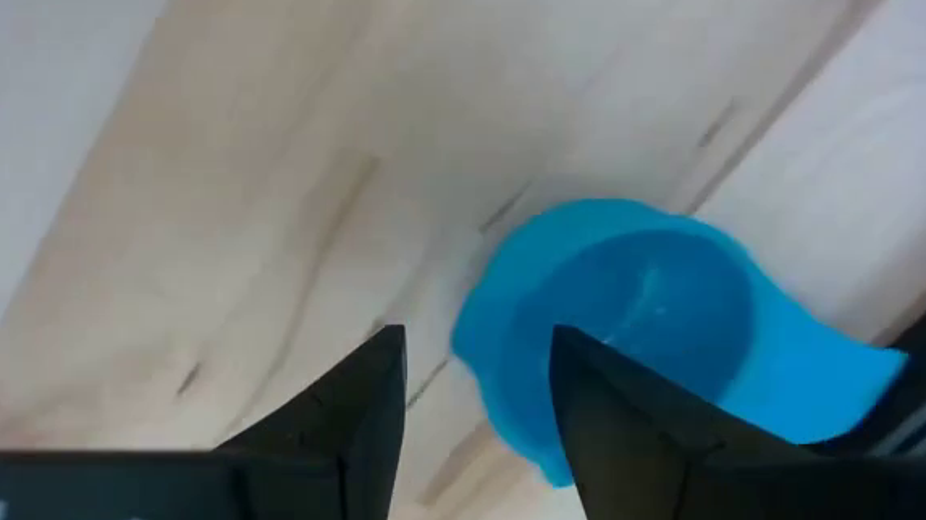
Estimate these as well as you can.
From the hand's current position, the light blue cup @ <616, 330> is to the right.
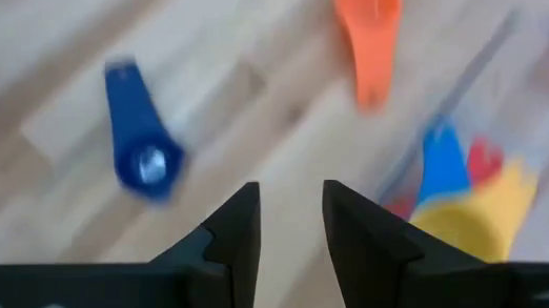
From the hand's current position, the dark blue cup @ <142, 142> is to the left.
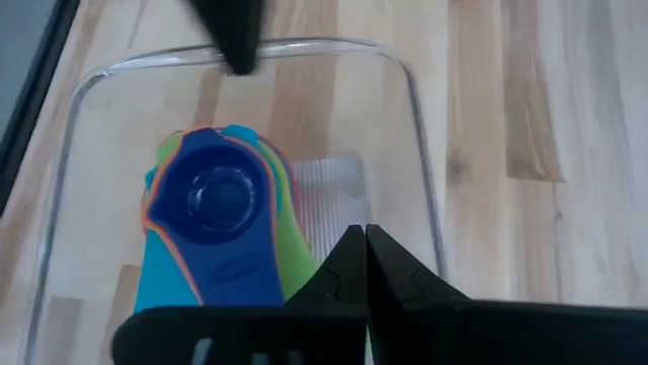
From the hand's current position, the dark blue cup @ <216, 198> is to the left.
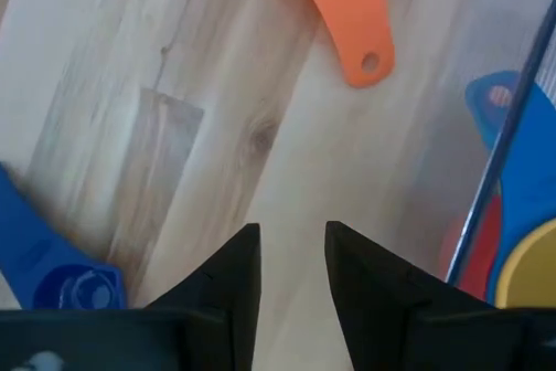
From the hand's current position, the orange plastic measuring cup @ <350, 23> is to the right.
